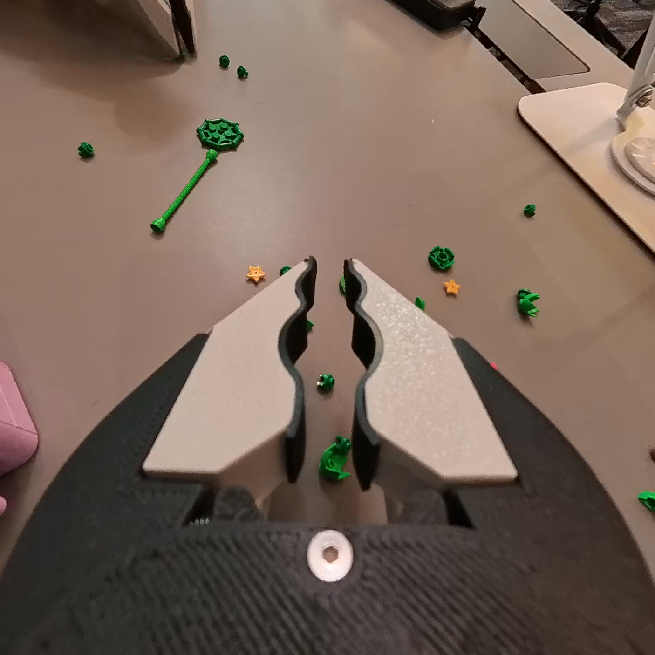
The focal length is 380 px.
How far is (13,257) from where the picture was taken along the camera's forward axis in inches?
7.32

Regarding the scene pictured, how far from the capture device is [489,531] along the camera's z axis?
5.9cm

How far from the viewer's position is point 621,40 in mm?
1997

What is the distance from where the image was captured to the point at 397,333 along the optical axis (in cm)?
9.6

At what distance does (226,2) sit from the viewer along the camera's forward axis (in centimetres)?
31.2

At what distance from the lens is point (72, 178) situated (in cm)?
21.0

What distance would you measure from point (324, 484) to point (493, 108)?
1.102 ft

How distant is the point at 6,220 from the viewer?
19.3 cm

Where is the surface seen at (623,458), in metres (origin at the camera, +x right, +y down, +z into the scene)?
(0.154, 0.066, 0.200)

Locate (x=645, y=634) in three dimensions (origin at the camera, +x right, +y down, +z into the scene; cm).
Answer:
(3.9, 3.7, 4.9)

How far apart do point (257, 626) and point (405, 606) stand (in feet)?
0.058

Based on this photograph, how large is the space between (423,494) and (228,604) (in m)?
0.031

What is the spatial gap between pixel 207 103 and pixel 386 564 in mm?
294

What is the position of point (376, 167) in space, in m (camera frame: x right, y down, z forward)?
(0.035, -0.116, 0.259)

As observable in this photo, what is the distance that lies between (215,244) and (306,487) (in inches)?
5.28

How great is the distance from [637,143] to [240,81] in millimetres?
339

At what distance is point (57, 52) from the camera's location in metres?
0.249

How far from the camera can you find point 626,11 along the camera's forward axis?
2.225 metres
